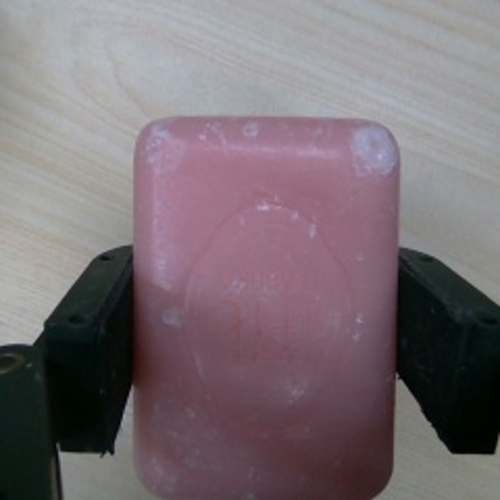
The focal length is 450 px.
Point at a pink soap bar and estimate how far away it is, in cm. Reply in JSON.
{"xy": [267, 192], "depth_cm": 8.2}
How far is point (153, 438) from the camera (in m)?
0.086
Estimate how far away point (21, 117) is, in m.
0.159
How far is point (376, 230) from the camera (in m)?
0.082
